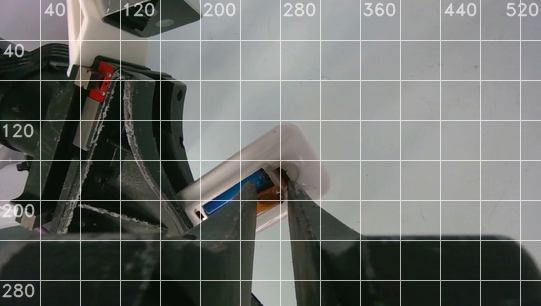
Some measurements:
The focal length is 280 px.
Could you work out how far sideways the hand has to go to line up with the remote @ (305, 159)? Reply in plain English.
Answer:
My estimate is 1.9 cm right.
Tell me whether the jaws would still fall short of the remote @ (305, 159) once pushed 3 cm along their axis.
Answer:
No.
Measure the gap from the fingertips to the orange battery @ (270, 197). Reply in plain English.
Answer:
About 0.7 cm straight-line.
